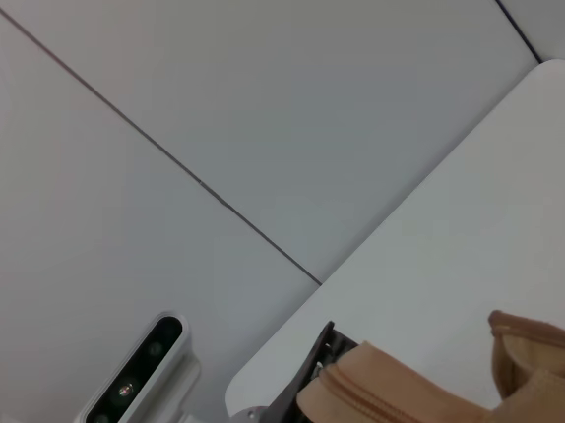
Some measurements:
Input: Judging from the image, how far is the point at x=278, y=103 from the point at x=291, y=81 (millimetres)?
Output: About 30 mm apart.
Input: If you stretched a string from the point at x=393, y=192 straight to the point at x=169, y=296, how long would it be (millimetres)?
Output: Approximately 316 mm.
Input: Range to the point at x=376, y=88 (millimetres)?
Output: 720 mm, roughly.
Input: So how far away from us is the point at x=393, y=192 in this picture (millimetres)?
Output: The point at x=393, y=192 sits about 774 mm away.
Input: Tell me how far into the scene the point at x=278, y=103 sits, measured from the camera. Report lengths in millimetres.
Output: That's 698 mm.
Input: Could you tell me how far apart the point at x=376, y=88 and the point at x=282, y=329 really are (millimetres)?
Output: It's about 329 mm.
